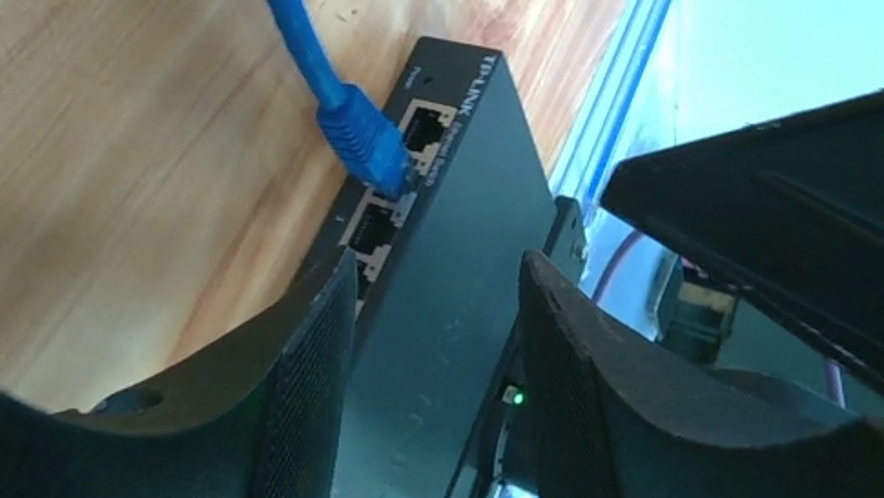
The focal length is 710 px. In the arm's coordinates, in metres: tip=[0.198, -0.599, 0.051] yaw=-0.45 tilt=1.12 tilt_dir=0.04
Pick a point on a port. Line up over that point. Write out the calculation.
Port: pixel (374, 232)
Spot straight below the gripper: (288, 219)
Error right in the image: about 0.013 m
Error up in the image: about -0.006 m
Image right, in the arm's axes = (cos(yaw), sin(yaw)) = (cos(-0.45), sin(-0.45)) = (0.900, -0.435)
Image up, in the arm's axes = (-sin(yaw), cos(yaw)) = (0.435, 0.900)
Move = error right * image right + error up * image up = 0.013 * (0.900, -0.435) + (-0.006) * (0.435, 0.900) = (0.009, -0.011) m
Goal = tip + move = (0.198, -0.599) + (0.009, -0.011) = (0.207, -0.610) m
Length of the move = sqrt(0.009^2 + (-0.011)^2) = 0.014 m
Lined up before moving (within 0.02 m)? 0.014 < 0.02, so yes
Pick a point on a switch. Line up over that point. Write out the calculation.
Switch: pixel (456, 343)
Spot straight below the gripper: (288, 219)
Error right in the image: about 0.042 m
Error up in the image: about -0.056 m
Image right, in the arm's axes = (cos(yaw), sin(yaw)) = (cos(-0.45), sin(-0.45)) = (0.900, -0.435)
Image up, in the arm's axes = (-sin(yaw), cos(yaw)) = (0.435, 0.900)
Move = error right * image right + error up * image up = 0.042 * (0.900, -0.435) + (-0.056) * (0.435, 0.900) = (0.013, -0.069) m
Goal = tip + move = (0.198, -0.599) + (0.013, -0.069) = (0.211, -0.668) m
Length of the move = sqrt(0.013^2 + (-0.069)^2) = 0.070 m
Lined up before moving (within 0.02 m)? 0.070 >= 0.02, so no
